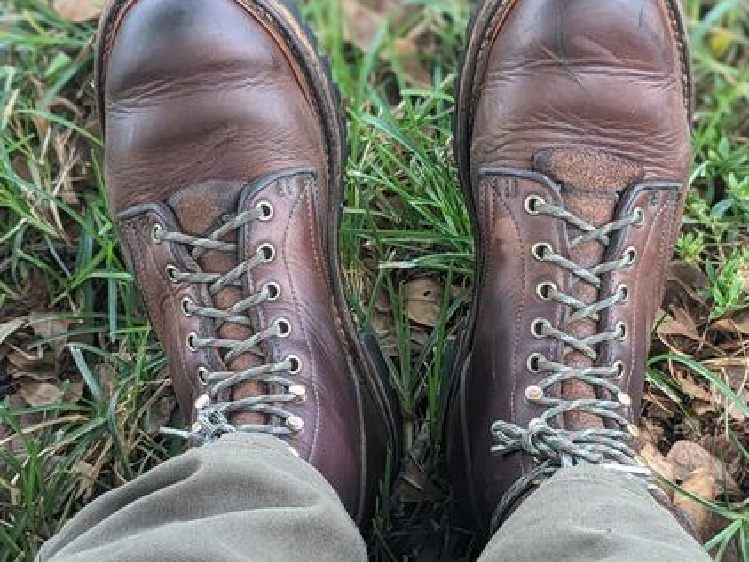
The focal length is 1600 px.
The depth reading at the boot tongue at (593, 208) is 0.760 m.
